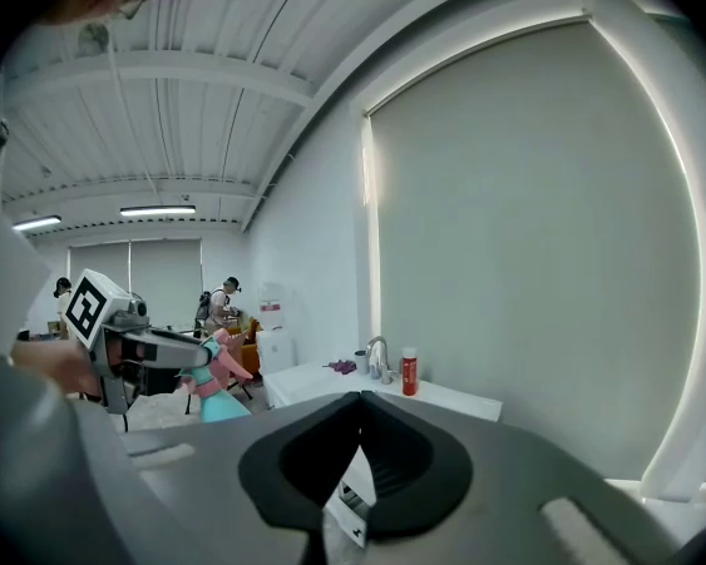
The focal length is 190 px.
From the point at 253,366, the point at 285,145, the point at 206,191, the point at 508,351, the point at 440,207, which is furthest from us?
the point at 206,191

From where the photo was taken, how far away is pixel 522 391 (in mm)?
536

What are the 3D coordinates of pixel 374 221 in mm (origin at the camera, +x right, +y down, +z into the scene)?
(133, -391, 1176)

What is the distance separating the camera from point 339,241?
1.23 meters

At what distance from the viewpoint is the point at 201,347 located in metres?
0.18

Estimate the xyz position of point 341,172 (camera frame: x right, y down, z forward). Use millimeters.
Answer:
(-80, -753, 1207)

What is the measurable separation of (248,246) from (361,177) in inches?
158.87

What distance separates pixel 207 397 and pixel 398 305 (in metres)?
0.98

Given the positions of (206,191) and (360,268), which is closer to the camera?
(360,268)

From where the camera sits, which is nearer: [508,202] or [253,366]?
[508,202]

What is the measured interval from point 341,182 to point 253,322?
3.02 m

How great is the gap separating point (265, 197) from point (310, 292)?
2120 mm

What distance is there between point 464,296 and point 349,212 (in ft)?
2.66

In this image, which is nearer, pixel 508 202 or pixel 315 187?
pixel 508 202

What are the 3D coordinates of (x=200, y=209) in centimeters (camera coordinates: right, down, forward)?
(-308.2, -151.3, 317.3)

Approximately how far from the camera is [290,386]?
847 millimetres

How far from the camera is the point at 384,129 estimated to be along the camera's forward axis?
42.85 inches

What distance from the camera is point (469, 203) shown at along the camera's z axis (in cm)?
73.0

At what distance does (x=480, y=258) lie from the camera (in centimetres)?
70.5

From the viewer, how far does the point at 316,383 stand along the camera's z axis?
0.88 meters

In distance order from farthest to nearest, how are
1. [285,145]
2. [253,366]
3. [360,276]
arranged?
[253,366]
[285,145]
[360,276]

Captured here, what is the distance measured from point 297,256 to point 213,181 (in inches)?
79.57

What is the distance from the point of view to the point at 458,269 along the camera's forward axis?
2.576 feet
